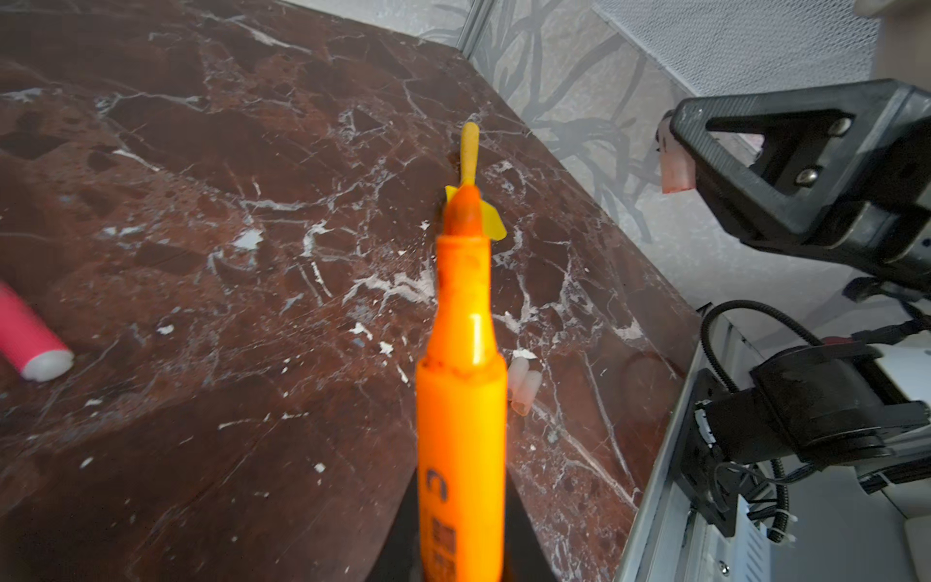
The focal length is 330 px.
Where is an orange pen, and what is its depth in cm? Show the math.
Location: (460, 368)
Edges: (416, 381), (506, 381)
Apparent size = 506 - 416 = 90 px
Actual size ≈ 1.4 cm
Depth = focal length * actual size / apparent size = 330 * 1.4 / 90 = 5.1 cm
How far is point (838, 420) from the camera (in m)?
0.257
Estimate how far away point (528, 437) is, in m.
0.262
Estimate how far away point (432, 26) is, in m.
0.681
